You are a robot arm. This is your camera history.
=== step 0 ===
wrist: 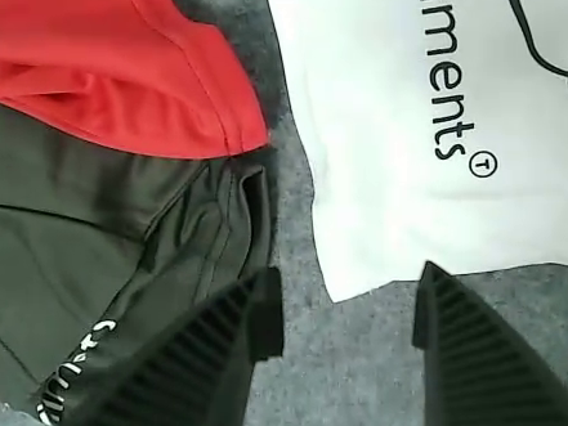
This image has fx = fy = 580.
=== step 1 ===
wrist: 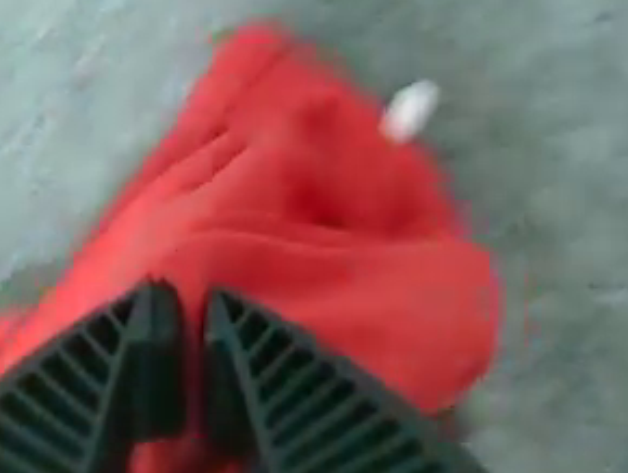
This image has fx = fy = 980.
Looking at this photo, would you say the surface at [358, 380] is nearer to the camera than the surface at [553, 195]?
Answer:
yes
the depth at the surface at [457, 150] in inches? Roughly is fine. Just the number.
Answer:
13
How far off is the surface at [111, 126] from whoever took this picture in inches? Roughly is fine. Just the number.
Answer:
14
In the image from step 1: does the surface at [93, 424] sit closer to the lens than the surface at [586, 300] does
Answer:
yes
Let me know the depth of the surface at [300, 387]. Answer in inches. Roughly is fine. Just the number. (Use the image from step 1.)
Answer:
4
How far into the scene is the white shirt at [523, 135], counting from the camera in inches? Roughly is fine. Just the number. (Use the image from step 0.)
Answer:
10
